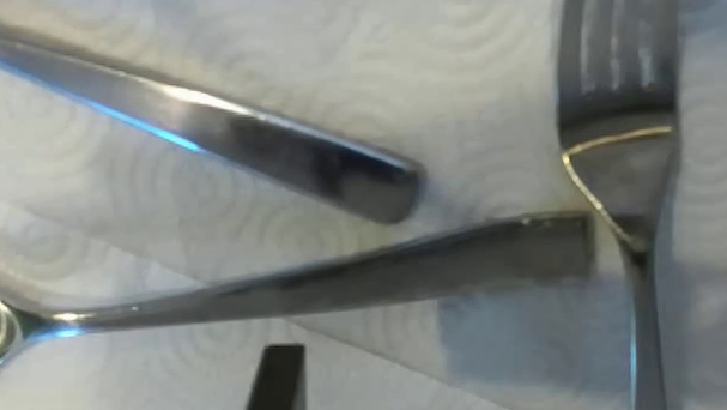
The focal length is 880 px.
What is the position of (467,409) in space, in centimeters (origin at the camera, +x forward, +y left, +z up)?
(21.9, -2.7, -5.2)

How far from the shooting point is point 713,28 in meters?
0.189

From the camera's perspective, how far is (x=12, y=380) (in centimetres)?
21.4

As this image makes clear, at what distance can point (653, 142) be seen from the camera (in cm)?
19.7

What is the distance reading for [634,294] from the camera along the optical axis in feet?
0.688

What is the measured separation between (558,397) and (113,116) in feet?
0.416

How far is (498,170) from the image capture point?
0.200 meters

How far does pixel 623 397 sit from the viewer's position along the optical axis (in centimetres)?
21.9

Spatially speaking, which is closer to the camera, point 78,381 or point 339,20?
point 339,20

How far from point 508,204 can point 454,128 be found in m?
0.022

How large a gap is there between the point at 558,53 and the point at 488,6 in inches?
0.72

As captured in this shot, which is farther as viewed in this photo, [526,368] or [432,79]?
[526,368]

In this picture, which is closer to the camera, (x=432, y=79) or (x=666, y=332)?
(x=432, y=79)

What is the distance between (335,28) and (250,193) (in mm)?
42

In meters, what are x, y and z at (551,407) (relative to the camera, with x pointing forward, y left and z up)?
(0.220, -0.048, -0.052)

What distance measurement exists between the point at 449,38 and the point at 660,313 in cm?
8.4

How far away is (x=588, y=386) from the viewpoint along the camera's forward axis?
21.8 centimetres

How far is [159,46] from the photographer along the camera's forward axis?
7.55 inches

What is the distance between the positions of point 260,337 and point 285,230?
28mm

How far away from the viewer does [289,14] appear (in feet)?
0.621

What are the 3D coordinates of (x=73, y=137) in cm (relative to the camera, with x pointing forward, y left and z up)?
(19.9, 6.4, 1.5)
